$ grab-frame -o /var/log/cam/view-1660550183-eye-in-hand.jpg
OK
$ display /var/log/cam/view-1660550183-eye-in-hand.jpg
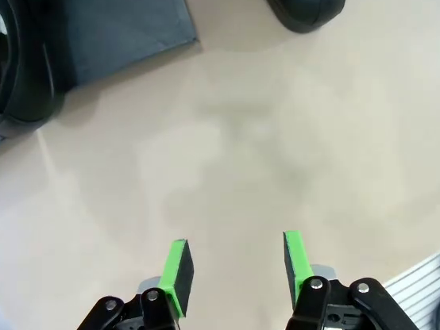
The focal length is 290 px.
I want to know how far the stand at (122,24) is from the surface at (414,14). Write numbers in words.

three hundred fifty-nine millimetres

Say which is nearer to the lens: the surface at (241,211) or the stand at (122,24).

the stand at (122,24)

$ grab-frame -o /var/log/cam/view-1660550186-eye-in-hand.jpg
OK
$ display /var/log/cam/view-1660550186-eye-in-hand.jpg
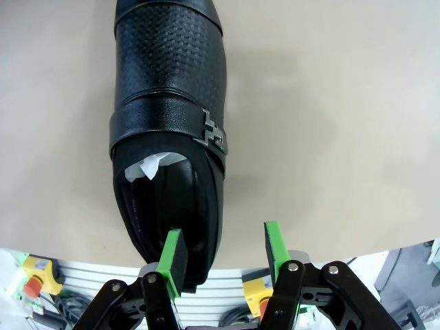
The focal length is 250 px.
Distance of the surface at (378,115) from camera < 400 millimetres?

yes

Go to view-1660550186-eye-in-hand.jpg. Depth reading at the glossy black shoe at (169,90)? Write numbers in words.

one hundred forty millimetres

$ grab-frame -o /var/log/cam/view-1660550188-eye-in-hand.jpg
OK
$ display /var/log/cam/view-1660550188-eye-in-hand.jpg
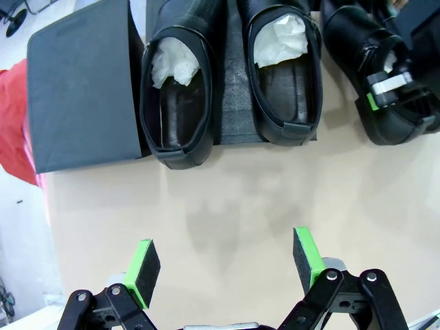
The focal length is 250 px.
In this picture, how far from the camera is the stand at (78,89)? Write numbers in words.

three hundred twelve millimetres

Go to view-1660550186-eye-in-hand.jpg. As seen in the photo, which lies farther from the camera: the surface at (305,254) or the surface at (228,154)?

the surface at (228,154)

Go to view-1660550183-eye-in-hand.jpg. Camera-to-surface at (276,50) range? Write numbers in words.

two hundred ninety-eight millimetres

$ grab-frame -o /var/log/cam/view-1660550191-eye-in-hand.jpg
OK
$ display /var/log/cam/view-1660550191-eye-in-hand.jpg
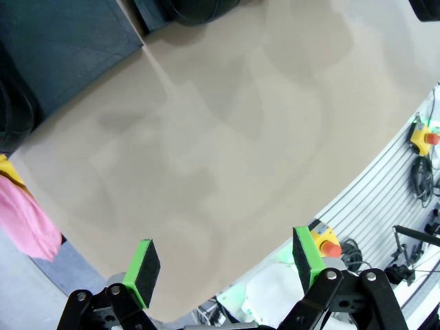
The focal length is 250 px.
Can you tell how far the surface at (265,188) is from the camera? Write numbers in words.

three hundred seventy-eight millimetres

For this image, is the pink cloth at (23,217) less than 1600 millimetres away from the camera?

yes

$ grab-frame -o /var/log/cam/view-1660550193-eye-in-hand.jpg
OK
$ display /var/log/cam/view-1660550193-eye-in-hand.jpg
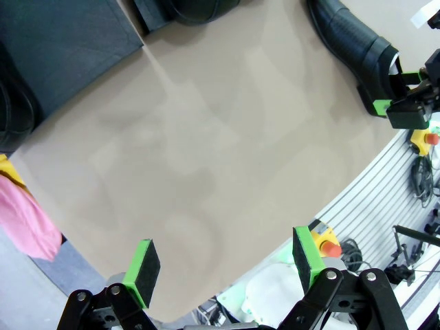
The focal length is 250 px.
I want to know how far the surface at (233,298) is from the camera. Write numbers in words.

five hundred forty-six millimetres

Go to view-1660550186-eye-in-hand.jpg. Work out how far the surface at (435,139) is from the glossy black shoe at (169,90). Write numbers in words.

three hundred twenty-seven millimetres

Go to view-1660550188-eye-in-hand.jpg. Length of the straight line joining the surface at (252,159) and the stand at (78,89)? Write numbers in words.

two hundred eighty-one millimetres

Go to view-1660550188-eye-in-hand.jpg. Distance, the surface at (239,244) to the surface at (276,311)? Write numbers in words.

one hundred twenty-six millimetres

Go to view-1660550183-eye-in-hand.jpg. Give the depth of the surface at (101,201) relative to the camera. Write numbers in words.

three hundred nineteen millimetres

